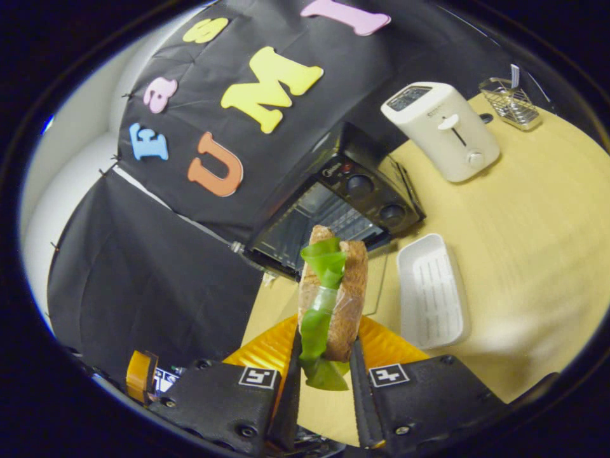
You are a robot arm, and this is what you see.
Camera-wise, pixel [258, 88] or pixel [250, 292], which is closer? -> Comparing how far pixel [258, 88] and pixel [250, 292] are from the camera, the nearer is pixel [258, 88].
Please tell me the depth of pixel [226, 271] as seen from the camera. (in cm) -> The estimated depth of pixel [226, 271] from the camera is 111.3 cm.
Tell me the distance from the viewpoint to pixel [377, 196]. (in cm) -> In camera coordinates, pixel [377, 196] has a depth of 26.5 cm.
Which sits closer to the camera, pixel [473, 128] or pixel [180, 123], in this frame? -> Between pixel [180, 123] and pixel [473, 128], the nearer to the camera turns out to be pixel [473, 128].
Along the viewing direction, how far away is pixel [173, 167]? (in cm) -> Looking through the camera, pixel [173, 167] is about 81.4 cm away.
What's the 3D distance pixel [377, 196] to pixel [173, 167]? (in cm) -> The segment joining pixel [377, 196] and pixel [173, 167] has a length of 97.7 cm.
